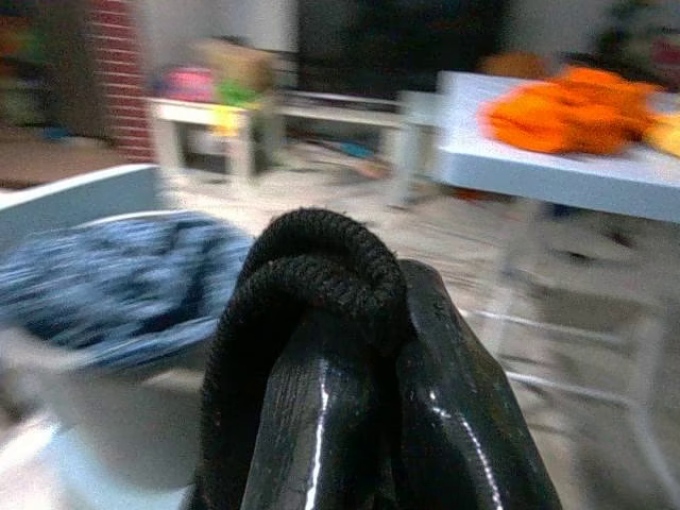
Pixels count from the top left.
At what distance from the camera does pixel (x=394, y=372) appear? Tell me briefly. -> 63 millimetres from the camera.
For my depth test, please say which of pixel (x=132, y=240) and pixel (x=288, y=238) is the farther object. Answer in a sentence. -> The more distant is pixel (x=132, y=240).
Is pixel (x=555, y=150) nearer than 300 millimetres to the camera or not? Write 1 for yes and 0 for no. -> 0
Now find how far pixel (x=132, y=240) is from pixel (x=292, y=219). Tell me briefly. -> Around 503 millimetres.
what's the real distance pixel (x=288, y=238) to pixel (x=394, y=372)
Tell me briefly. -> About 30 millimetres, straight-line.
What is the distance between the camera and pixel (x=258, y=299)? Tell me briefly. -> About 69 millimetres.
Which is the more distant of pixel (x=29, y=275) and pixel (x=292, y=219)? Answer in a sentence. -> Pixel (x=29, y=275) is further away.
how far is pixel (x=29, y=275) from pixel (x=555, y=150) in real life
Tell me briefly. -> Close to 618 millimetres.
